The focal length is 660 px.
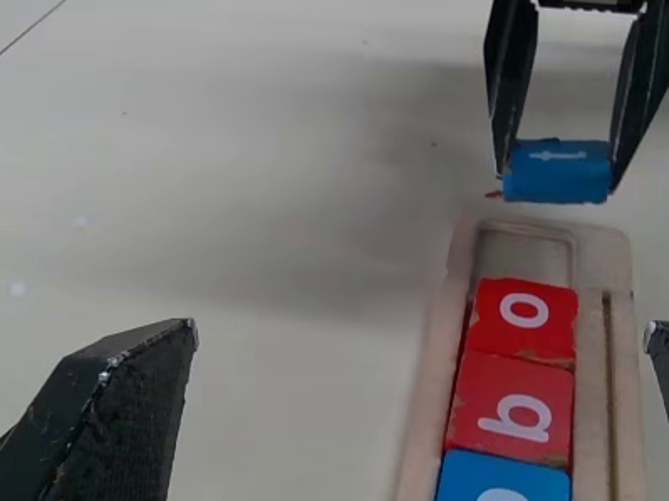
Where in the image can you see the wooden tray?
(629, 443)

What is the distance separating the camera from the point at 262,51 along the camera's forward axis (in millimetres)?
335

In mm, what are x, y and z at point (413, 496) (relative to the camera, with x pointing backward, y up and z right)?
(-153, -59, 19)

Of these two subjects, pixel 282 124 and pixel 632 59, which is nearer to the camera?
pixel 632 59

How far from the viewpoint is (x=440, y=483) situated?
0.150 m

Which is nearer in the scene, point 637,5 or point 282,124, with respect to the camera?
point 637,5

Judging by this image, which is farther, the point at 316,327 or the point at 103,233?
the point at 103,233

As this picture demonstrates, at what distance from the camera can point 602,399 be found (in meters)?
0.169

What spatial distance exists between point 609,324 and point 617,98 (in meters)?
0.068

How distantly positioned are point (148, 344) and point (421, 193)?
175 millimetres

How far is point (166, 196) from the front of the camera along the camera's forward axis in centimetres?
25.2

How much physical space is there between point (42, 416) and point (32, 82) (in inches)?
11.48

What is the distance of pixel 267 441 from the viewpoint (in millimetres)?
173

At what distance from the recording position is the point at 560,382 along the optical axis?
0.168 metres

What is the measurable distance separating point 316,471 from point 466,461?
1.53 inches

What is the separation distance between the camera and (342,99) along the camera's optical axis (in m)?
0.298

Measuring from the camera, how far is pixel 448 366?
183 mm

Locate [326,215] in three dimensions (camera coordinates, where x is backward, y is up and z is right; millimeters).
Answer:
(-240, 12, -3)
